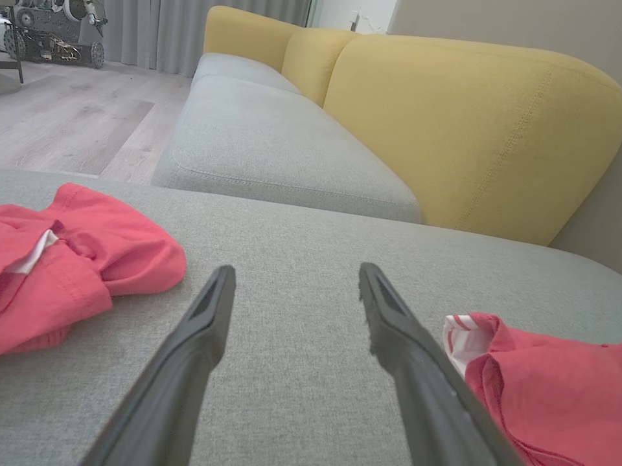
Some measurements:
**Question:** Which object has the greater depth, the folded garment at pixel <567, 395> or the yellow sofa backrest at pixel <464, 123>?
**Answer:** The yellow sofa backrest

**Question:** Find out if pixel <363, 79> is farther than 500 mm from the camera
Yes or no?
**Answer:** Yes

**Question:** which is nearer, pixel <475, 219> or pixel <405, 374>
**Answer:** Pixel <405, 374>

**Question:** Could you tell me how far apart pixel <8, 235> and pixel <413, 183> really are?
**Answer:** 791 mm

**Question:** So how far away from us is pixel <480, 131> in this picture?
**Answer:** 648 mm

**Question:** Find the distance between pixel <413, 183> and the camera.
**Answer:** 819 mm

